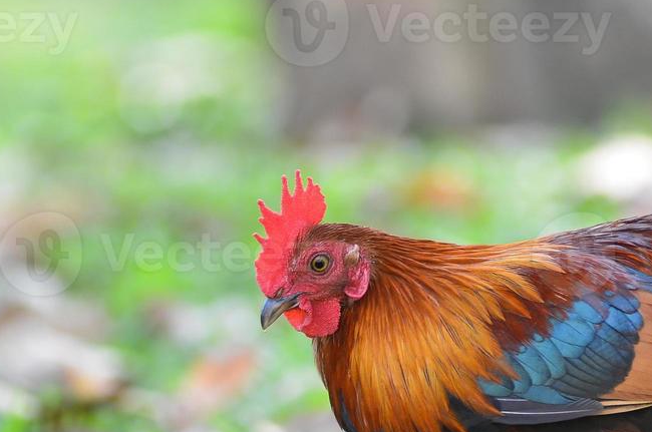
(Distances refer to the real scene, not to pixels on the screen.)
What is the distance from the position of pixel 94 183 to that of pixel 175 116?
1.54m

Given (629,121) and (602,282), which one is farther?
(629,121)

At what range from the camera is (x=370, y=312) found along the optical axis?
124 inches

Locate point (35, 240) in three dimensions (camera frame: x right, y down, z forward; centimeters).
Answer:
(-138, 12, 695)

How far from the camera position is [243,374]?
5525 millimetres

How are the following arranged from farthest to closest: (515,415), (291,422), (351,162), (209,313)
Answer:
(351,162), (209,313), (291,422), (515,415)

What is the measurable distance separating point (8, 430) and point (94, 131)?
14.5ft

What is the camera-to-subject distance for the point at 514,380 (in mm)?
2998

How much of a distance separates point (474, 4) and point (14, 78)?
4341 mm

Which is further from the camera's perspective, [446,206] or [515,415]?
[446,206]

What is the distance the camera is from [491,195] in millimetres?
6820

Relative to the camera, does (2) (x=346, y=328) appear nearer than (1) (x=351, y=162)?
Yes

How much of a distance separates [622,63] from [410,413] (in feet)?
18.2

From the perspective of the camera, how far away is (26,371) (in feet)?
18.1

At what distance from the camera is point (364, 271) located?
3.17 m

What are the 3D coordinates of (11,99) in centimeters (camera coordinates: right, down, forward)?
(-223, -82, 1046)

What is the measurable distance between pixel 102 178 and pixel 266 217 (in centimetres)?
492

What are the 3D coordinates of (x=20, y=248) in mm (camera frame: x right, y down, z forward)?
(-1430, 152, 6872)

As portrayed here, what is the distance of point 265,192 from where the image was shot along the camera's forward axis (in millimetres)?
7214

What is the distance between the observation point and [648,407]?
118 inches

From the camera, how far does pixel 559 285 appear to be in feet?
10.2

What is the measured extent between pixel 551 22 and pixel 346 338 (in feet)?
17.7

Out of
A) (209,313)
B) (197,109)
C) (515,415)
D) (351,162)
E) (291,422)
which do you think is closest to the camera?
(515,415)
